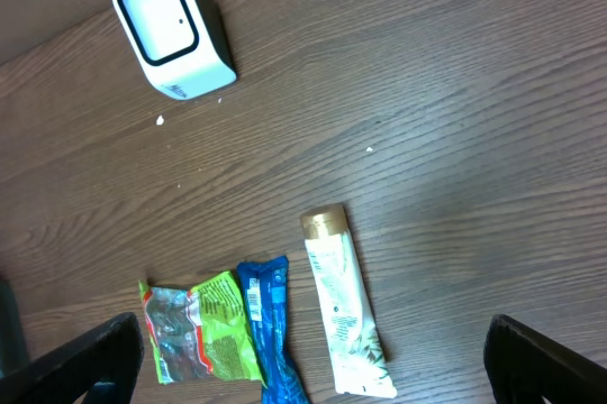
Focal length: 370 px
Prompt: how far left-right is the packet @ (263, 276) relative to the hand
Response: Maybe 0.059 m left.

Prompt: What forward distance along the gripper's pointing direction separates the fingertips from the green snack bag @ (196, 319)?
Response: Roughly 0.284 m.

Prompt: What planar nudge makes the fingers point straight at the white tube @ (363, 379)?
Response: Correction is 0.054 m right and 0.262 m down.

